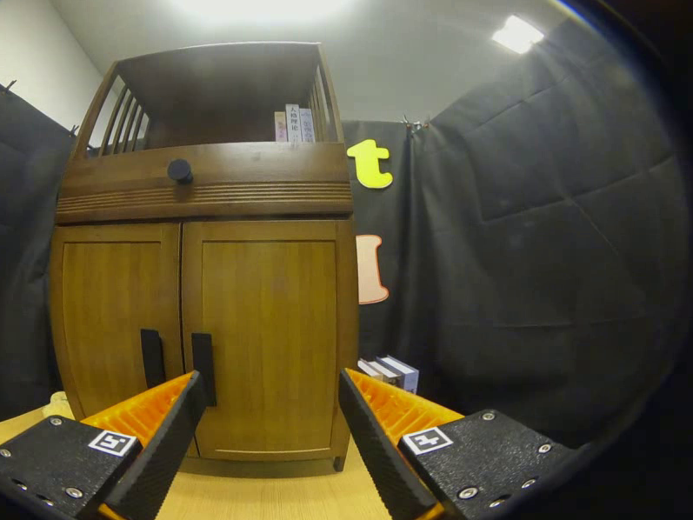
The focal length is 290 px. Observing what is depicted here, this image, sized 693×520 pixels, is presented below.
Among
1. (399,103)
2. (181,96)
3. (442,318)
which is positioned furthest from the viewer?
(399,103)

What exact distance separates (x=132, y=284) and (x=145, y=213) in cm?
13.6

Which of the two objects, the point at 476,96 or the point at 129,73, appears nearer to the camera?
the point at 129,73

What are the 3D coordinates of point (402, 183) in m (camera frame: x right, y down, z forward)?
(0.261, -0.376, 1.182)

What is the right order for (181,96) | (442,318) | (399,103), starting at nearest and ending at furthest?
(181,96) < (442,318) < (399,103)

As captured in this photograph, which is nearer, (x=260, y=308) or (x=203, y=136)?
(x=260, y=308)

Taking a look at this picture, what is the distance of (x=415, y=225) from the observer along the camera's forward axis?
43.91 inches

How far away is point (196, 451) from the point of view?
0.353 m

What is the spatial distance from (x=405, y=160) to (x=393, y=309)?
0.737 meters

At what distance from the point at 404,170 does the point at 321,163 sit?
83.8cm

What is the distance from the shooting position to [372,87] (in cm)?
140.9

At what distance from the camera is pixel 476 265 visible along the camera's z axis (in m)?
0.837

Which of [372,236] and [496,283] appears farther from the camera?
[372,236]

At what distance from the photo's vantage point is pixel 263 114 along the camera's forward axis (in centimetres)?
81.2

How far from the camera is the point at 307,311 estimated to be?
420mm

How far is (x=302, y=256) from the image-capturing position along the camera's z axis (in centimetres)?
42.5

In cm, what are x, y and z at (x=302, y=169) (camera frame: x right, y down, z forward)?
(-6.9, -17.3, 44.2)

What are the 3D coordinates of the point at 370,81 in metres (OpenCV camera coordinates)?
(0.239, -1.235, 1.409)

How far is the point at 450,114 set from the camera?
3.136ft

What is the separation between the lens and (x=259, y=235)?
40.8cm

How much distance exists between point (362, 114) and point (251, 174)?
1250 mm

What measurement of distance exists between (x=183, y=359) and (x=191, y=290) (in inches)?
5.17

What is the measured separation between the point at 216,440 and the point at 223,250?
1.317 feet
